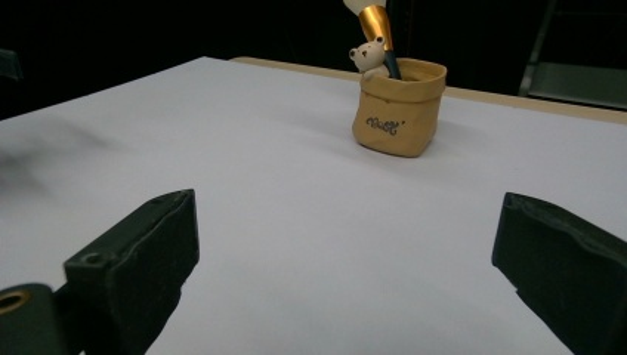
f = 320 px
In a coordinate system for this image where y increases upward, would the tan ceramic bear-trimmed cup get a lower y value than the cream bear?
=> yes
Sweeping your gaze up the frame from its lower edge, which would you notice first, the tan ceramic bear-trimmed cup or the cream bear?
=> the tan ceramic bear-trimmed cup
